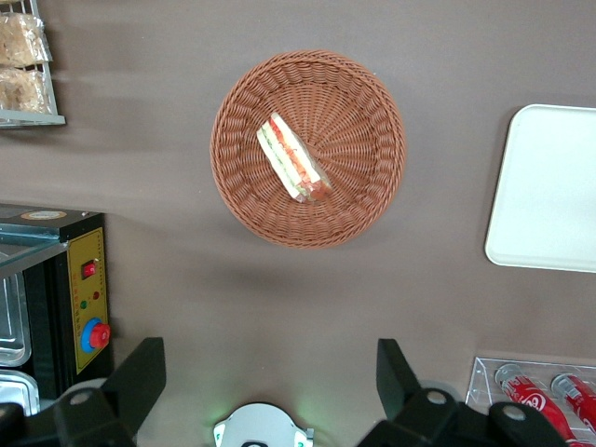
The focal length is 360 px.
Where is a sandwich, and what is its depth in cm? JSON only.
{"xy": [291, 156], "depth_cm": 49.7}
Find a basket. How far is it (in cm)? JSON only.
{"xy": [243, 186], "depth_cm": 59.3}
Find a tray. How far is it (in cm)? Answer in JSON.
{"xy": [549, 186], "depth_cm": 58.8}
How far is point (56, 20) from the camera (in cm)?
56.4
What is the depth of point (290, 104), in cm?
56.7
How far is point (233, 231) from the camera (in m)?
0.63
